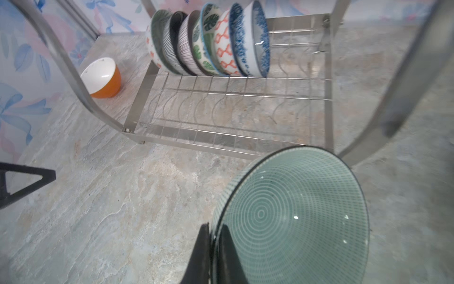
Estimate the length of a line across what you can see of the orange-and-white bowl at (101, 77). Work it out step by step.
Physical size ≈ 11.6 cm
Opposite edges: (93, 61), (112, 96)
Size in pixels = √((112 − 93)² + (96 − 61)²) = 40 px
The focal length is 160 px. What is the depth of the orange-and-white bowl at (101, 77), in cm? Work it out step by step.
Distance = focal length × physical size ÷ size in pixels = 160 × 11.6 ÷ 40 = 46.4 cm
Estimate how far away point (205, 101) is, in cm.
38.0
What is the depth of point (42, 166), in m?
0.430
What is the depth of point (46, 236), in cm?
34.9
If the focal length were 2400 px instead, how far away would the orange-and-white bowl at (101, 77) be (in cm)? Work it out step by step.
Distance = focal length × physical size ÷ size in pixels = 2400 × 11.6 ÷ 40 = 696.0 cm
